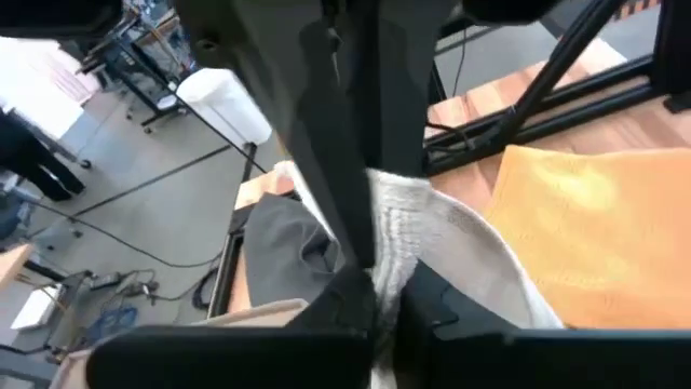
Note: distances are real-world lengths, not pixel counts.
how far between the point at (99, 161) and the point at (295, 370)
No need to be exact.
Just about 5.0 metres.

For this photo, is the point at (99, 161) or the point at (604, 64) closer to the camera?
It looks like the point at (604, 64) is nearer.

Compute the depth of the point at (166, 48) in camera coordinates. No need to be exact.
The depth is 3.8 metres.

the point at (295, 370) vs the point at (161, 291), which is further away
The point at (161, 291) sits farther back.

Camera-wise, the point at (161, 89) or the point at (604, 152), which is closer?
The point at (604, 152).

